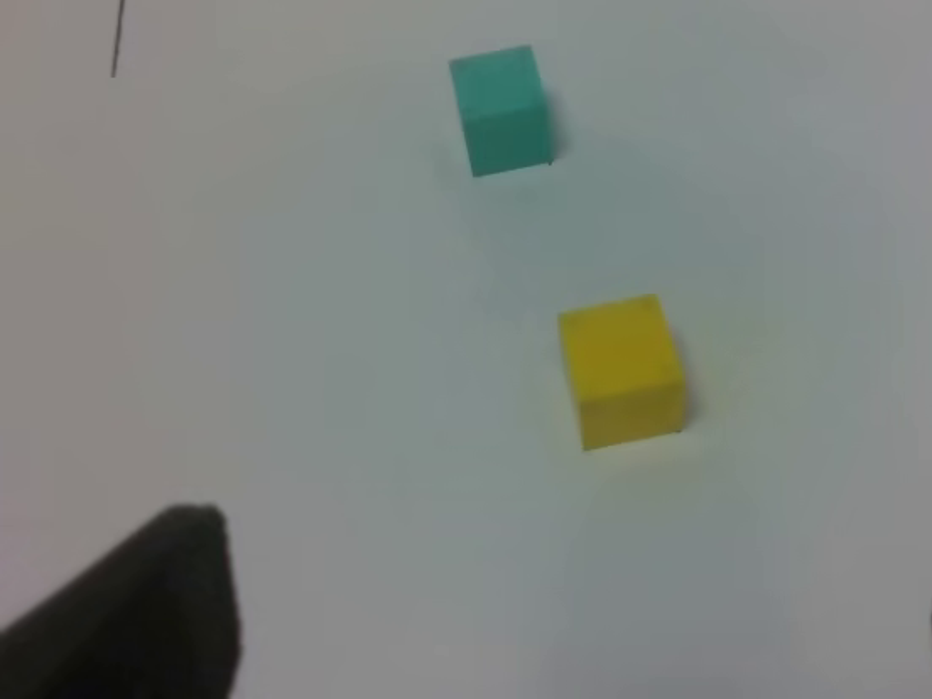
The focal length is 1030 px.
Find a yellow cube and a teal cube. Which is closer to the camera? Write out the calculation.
Yellow cube: at (625, 372), depth ≈ 37.1 cm
Teal cube: at (500, 110), depth ≈ 46.0 cm
Compare the depths: 37.1 < 46.0
Answer: yellow cube
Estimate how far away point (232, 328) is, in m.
0.442
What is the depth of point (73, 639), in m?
0.088
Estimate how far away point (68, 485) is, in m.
0.398
